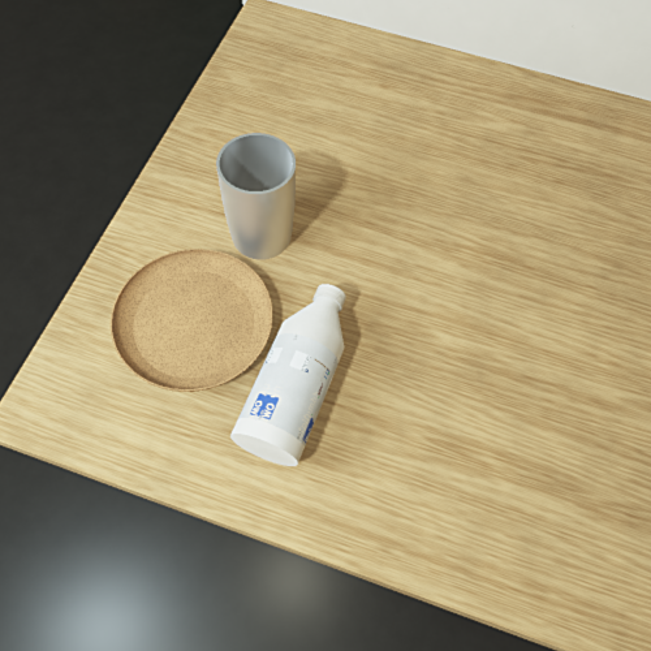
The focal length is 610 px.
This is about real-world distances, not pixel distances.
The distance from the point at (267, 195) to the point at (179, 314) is 15.6 cm.
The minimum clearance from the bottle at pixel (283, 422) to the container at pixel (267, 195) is 7.0 cm.
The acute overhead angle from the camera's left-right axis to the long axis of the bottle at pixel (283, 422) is 69°.
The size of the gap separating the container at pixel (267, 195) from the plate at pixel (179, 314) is 1.6 cm.
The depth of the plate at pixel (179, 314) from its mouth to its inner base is 1.5 cm.
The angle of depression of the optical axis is 63°.
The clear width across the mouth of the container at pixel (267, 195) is 6.8 cm.
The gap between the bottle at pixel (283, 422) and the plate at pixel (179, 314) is 1.1 cm.
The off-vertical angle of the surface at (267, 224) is 1°.
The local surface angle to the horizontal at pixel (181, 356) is 0°.
